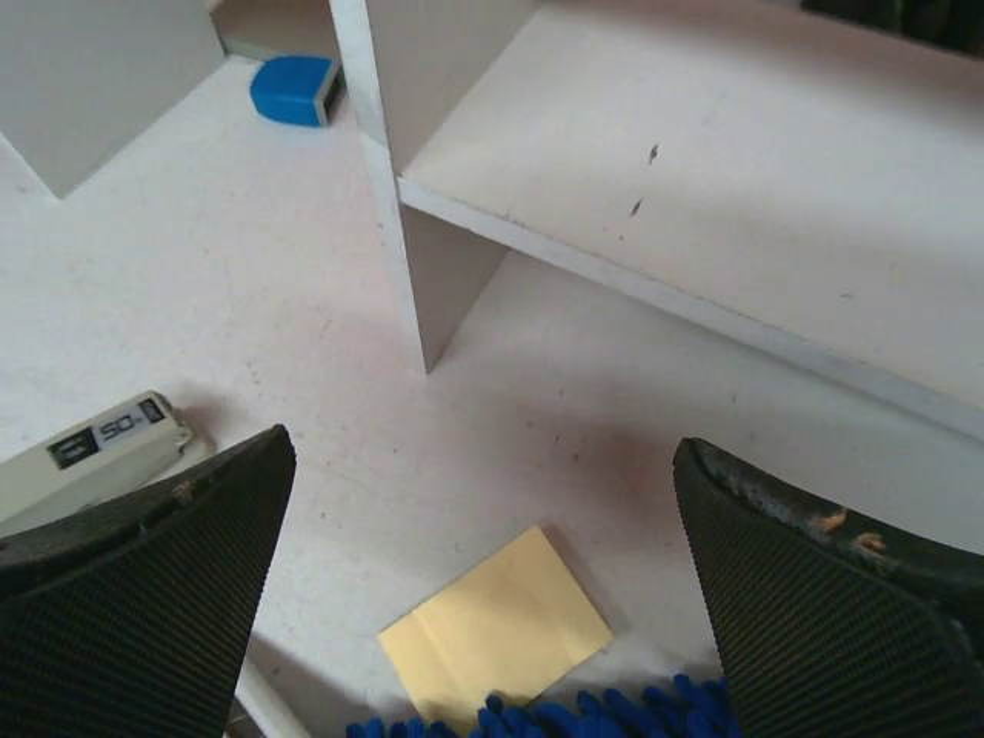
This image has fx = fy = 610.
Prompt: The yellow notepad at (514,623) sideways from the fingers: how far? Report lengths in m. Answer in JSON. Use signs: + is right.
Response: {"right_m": 0.011}

